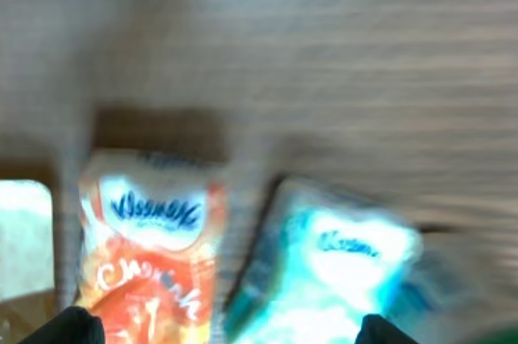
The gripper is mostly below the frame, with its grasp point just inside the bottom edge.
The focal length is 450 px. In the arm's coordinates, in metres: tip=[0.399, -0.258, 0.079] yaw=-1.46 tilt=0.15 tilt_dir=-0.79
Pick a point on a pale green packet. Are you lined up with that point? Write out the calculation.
Pale green packet: at (336, 247)
Where the gripper would land: (202, 219)
Offset right in the image ≈ 0.046 m
Offset up in the image ≈ -0.013 m
Image right, in the arm's axes = (cos(yaw), sin(yaw)) = (cos(-1.46), sin(-1.46)) = (0.111, -0.994)
Image up, in the arm's axes = (-sin(yaw), cos(yaw)) = (0.994, 0.111)
Move = offset right × image right + offset up × image up = 0.046 × (0.111, -0.994) + (-0.013) × (0.994, 0.111) = (-0.008, -0.047) m
New position = tip + move = (0.399, -0.258) + (-0.008, -0.047) = (0.391, -0.305) m
Distance to move = √((-0.008)² + (-0.047)²) = 0.048 m
Lined up (within 0.02 m)? 0.048 ≥ 0.02, so no
